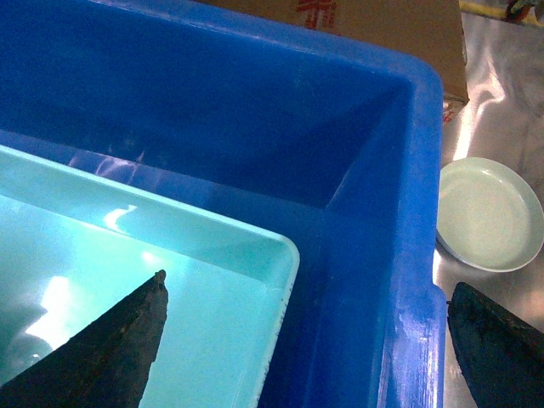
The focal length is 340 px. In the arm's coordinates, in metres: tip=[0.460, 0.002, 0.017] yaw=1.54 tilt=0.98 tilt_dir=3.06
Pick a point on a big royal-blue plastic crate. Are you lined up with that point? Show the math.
Big royal-blue plastic crate: at (399, 255)
Going straight down, the gripper lands at: (284, 323)
Error right in the picture ≈ 0.037 m
Error up in the picture ≈ 0.017 m
Picture right, in the arm's axes = (cos(yaw), sin(yaw)) = (cos(1.54), sin(1.54)) = (0.031, 1.000)
Picture up, in the arm's axes = (-sin(yaw), cos(yaw)) = (-1.000, 0.031)
Move = error right · picture right + error up · picture up = 0.037 · (0.031, 1.000) + 0.017 · (-1.000, 0.031) = (-0.016, 0.038) m
Target = tip + move = (0.460, 0.002) + (-0.016, 0.038) = (0.444, 0.040) m
Distance to move = √((-0.016)² + 0.038²) = 0.041 m
Lined up (within 0.02 m)? 0.041 ≥ 0.02, so no
